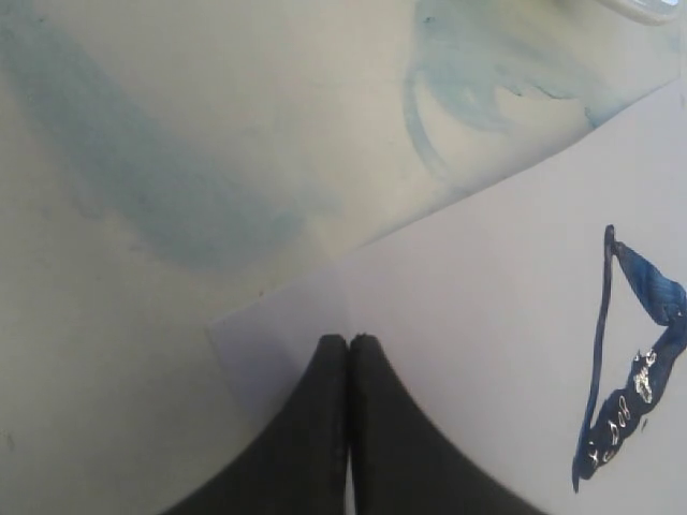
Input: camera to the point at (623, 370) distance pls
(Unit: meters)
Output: In camera coordinates, the point at (623, 370) has a depth of 0.193 meters.
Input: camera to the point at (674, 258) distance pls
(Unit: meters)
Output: In camera coordinates, the point at (674, 258) has a depth of 0.227 meters.
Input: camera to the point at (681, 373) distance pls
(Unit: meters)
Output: In camera coordinates, the point at (681, 373) has a depth of 0.215 meters.
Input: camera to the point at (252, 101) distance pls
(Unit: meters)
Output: In camera coordinates, the point at (252, 101) has a depth of 0.124 meters.
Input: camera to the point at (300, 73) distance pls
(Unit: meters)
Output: In camera coordinates, the point at (300, 73) has a depth of 0.133 meters.
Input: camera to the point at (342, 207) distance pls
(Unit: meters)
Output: In camera coordinates, the point at (342, 207) has a depth of 0.133 meters.
